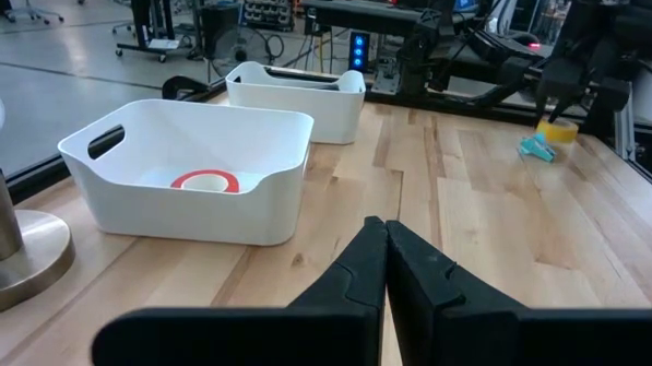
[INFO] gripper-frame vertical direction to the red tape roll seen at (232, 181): down
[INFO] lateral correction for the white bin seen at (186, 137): left
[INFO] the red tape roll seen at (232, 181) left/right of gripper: left
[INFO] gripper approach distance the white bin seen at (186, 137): 27.6 centimeters
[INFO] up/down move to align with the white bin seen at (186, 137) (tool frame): 3.9 centimeters down
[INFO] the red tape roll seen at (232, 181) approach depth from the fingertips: 23.9 centimeters
